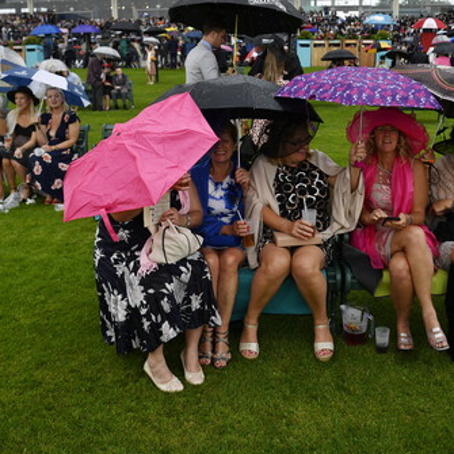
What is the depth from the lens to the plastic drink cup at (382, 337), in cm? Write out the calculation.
Edge pixels: (382, 325), (381, 352)
Actual size parallel to the image plane ≈ 18.6 cm
Size in pixels = √((382 - 381)² + (352 - 325)²) = 27 px
Focal length ≈ 560 px
Distance from the camera = focal length · actual size / size in pixels = 560 · 18.6 / 27 = 385.8 cm
